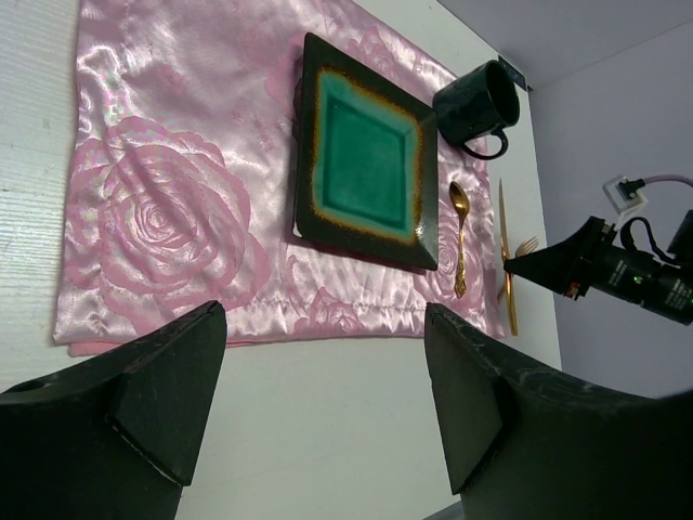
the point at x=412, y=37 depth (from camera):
22.6in.
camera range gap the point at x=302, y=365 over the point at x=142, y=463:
11.6in.
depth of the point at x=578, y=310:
31.2in.
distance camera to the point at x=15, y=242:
10.0in.
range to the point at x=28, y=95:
10.6in.
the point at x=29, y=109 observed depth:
10.6in.
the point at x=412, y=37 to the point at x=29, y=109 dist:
18.7in.
